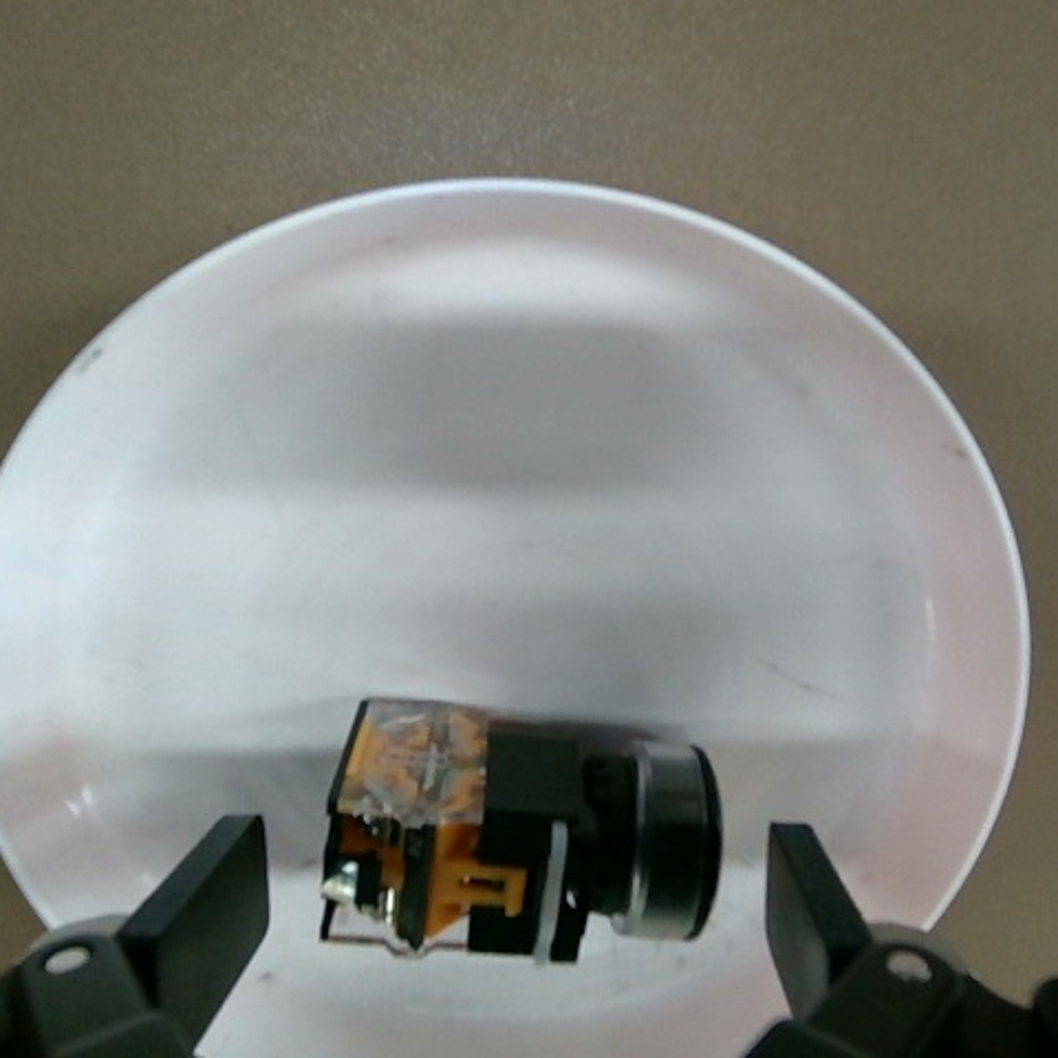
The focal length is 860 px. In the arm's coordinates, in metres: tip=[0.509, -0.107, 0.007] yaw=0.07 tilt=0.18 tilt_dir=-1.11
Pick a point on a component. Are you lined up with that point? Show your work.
Component: pixel (519, 827)
Where the gripper would land: (524, 843)
Gap right in the image ≈ -0.001 m
Gap up in the image ≈ 0.018 m
Image right, in the arm's axes = (cos(yaw), sin(yaw)) = (cos(0.07), sin(0.07)) = (0.998, 0.070)
Image up, in the arm's axes = (-sin(yaw), cos(yaw)) = (-0.070, 0.998)
Move = gap right * image right + gap up * image up = -0.001 * (0.998, 0.070) + 0.018 * (-0.070, 0.998) = (-0.002, 0.018) m
Target = tip + move = (0.509, -0.107) + (-0.002, 0.018) = (0.507, -0.089) m
Distance to move = sqrt((-0.002)^2 + 0.018^2) = 0.018 m
Lined up (within 0.02 m)? 0.018 < 0.02, so yes
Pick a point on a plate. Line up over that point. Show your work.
Plate: pixel (527, 446)
Where the gripper would land: (524, 843)
Gap right in the image ≈ 0.003 m
Gap up in the image ≈ 0.075 m
Image right, in the arm's axes = (cos(yaw), sin(yaw)) = (cos(0.07), sin(0.07)) = (0.998, 0.070)
Image up, in the arm's axes = (-sin(yaw), cos(yaw)) = (-0.070, 0.998)
Move = gap right * image right + gap up * image up = 0.003 * (0.998, 0.070) + 0.075 * (-0.070, 0.998) = (-0.002, 0.075) m
Target = tip + move = (0.509, -0.107) + (-0.002, 0.075) = (0.507, -0.032) m
Distance to move = sqrt((-0.002)^2 + 0.075^2) = 0.075 m
Already lined up (within 0.02 m)? 0.075 >= 0.02, so no
